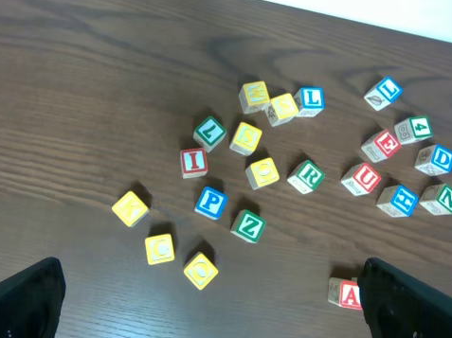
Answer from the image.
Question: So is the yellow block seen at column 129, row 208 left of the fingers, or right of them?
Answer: Left.

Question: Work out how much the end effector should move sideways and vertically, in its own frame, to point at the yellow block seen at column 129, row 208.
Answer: 9.1 centimeters left; 12.5 centimeters down.

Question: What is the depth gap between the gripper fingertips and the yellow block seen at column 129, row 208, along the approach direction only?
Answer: 22.5 centimeters.

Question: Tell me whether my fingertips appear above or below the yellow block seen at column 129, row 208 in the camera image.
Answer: Below.

